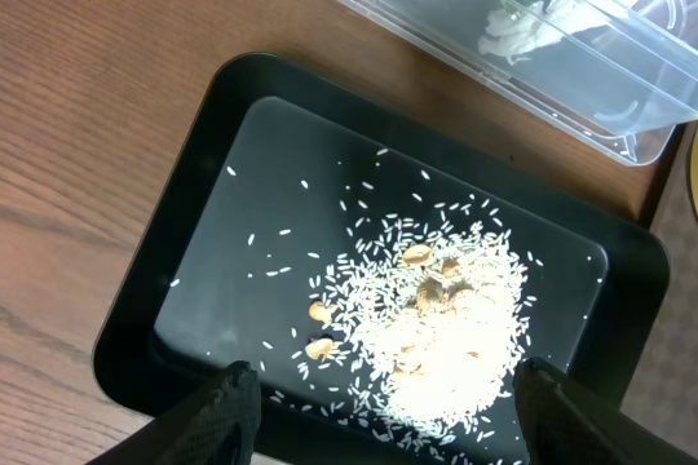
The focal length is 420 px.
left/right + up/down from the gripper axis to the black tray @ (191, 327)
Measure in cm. Left: 10.9 centimeters; down: 8.2 centimeters.
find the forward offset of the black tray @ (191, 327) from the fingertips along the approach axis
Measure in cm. Approximately 12.0 centimeters.
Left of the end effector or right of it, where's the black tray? Left!
